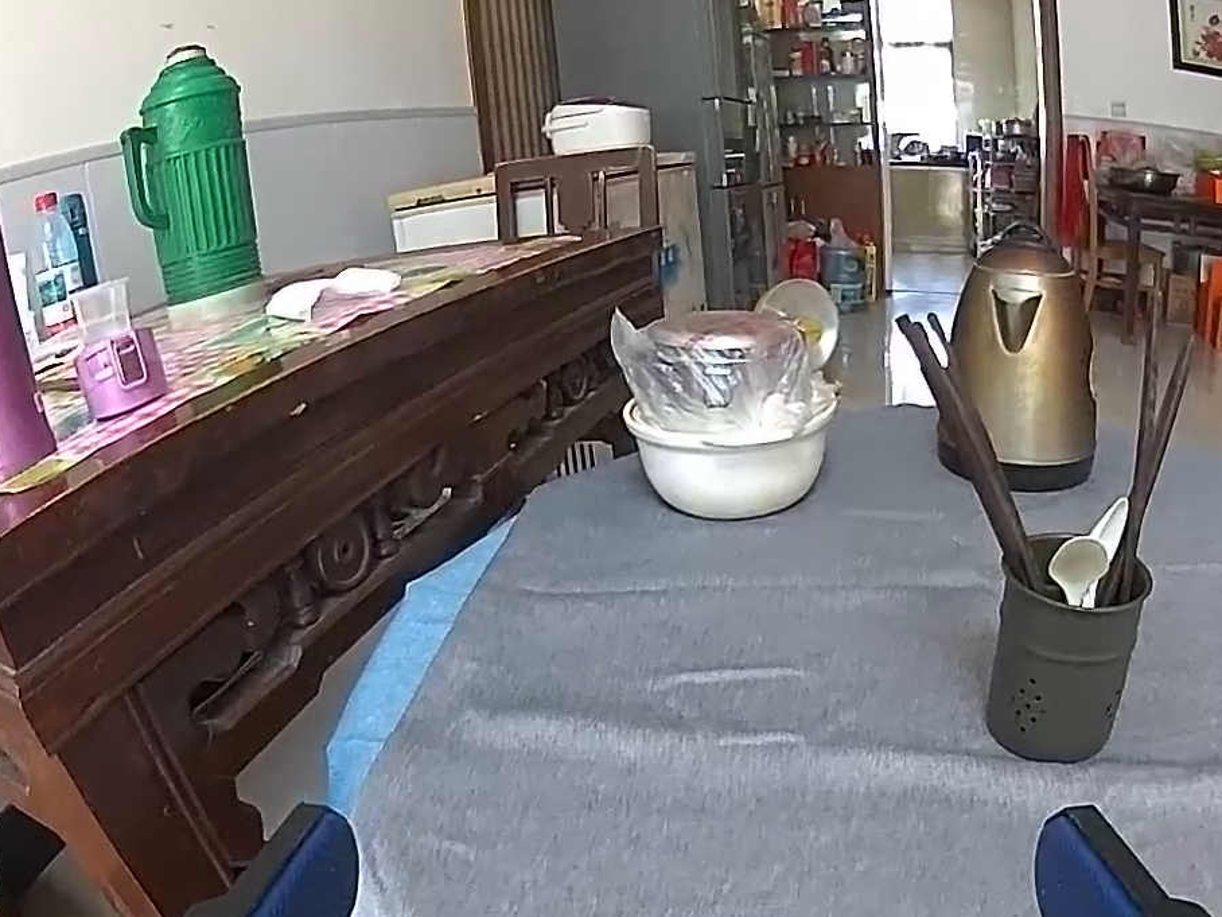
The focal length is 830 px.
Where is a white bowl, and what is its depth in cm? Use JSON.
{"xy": [709, 477], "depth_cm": 65.6}
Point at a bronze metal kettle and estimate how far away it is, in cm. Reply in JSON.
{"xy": [1024, 344], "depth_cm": 64.4}
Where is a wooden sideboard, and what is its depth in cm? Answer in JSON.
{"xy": [104, 634], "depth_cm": 35.6}
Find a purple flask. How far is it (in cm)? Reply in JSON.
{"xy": [0, 416], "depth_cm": 35.7}
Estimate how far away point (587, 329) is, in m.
0.903
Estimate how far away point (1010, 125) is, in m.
3.955
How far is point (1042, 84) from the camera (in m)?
3.577
